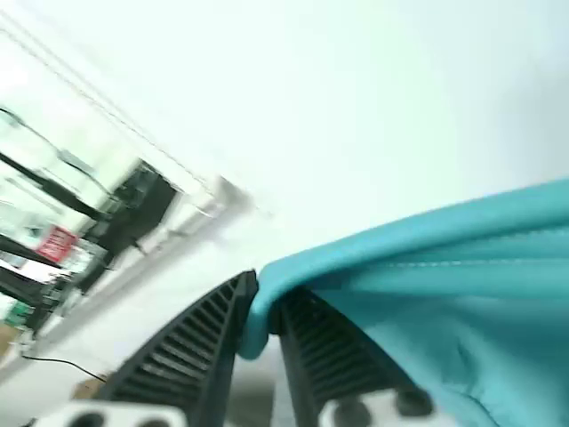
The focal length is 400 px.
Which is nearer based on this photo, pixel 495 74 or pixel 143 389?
pixel 143 389

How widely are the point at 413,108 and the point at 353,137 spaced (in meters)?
0.073

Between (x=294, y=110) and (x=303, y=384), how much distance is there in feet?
1.319

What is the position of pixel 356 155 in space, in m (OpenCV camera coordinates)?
(0.097, -0.066, 0.494)

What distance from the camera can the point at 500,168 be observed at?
1.610ft

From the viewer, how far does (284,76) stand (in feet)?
1.456

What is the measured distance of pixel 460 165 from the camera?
1.628 feet

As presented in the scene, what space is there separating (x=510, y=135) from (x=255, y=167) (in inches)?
11.77

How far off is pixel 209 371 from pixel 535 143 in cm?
49.7

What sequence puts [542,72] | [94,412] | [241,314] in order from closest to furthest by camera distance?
[94,412] < [241,314] < [542,72]

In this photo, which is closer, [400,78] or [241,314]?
[241,314]

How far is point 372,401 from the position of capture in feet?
0.249

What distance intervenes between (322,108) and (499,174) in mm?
233

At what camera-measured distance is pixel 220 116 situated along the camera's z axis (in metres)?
0.471

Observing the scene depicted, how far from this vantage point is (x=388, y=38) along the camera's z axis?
1.357ft

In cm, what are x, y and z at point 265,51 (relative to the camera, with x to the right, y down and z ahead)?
(-1.2, -16.7, 42.8)

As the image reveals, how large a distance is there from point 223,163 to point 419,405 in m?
0.457

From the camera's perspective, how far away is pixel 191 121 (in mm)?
477

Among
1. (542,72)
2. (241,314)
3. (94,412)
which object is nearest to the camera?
(94,412)

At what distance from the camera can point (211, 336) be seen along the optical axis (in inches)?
4.04

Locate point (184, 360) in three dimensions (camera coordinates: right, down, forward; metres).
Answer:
(-0.021, 0.034, 0.092)

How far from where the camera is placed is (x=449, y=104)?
448 millimetres
